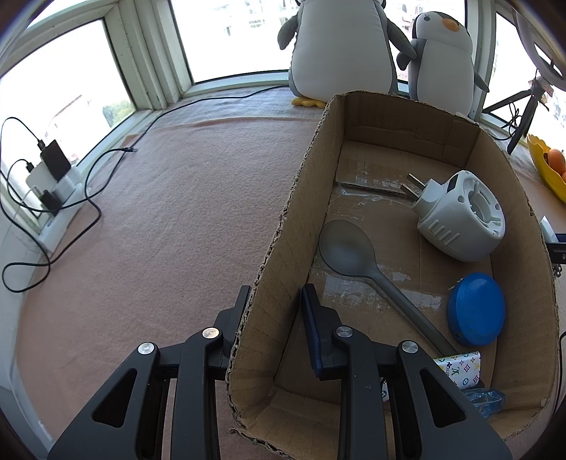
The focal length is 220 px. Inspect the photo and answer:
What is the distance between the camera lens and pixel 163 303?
140 millimetres

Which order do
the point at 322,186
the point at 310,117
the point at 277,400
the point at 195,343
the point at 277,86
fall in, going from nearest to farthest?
the point at 195,343 → the point at 277,400 → the point at 322,186 → the point at 310,117 → the point at 277,86

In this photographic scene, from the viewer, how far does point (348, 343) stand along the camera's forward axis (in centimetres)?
6.9

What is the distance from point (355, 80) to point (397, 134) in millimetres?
129

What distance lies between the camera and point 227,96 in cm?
38.0

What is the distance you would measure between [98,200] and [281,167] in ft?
0.879

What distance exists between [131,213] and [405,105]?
0.316 metres

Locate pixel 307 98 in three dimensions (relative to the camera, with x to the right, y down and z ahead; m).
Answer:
(0.046, -0.221, 0.298)

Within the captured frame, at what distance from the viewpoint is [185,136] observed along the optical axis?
28.8 centimetres

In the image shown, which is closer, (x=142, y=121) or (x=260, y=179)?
(x=260, y=179)

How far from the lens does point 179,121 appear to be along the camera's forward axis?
0.340 m

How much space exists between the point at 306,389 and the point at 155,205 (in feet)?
0.710

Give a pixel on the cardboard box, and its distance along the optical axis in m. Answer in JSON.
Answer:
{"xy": [283, 226], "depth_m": 0.090}

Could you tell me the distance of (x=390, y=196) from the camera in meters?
0.167

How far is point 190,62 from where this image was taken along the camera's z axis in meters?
0.379

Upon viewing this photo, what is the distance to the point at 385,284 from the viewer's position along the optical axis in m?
0.122

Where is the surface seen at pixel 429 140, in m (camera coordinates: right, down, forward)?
(0.165, -0.104, 0.179)

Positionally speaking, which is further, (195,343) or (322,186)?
(322,186)
